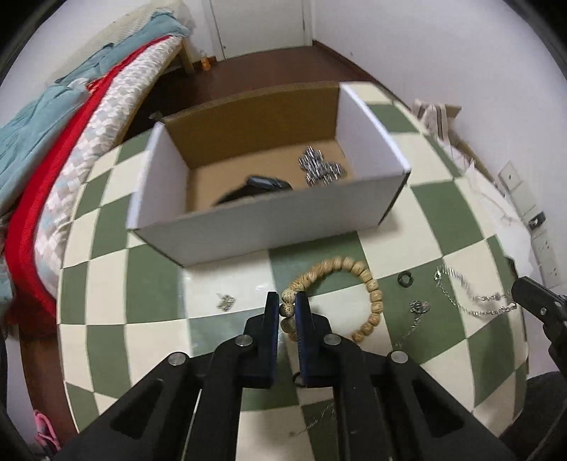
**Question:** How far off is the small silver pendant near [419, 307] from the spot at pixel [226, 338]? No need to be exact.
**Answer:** Between the spot at pixel [226, 338] and the small silver pendant near [419, 307], the distance is 15 centimeters.

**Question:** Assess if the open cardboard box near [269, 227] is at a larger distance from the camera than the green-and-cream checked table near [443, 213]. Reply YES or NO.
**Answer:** NO.

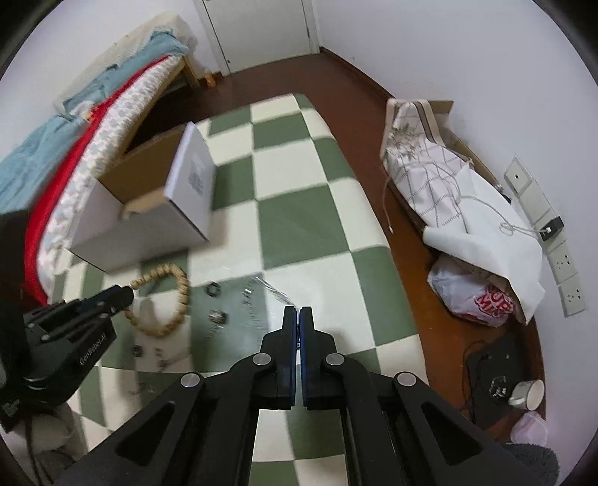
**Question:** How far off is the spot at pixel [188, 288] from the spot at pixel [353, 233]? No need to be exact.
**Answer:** Between the spot at pixel [353, 233] and the spot at pixel [188, 288], the distance is 16 centimeters.

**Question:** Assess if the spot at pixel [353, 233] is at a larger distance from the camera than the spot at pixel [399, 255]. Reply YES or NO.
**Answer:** NO.

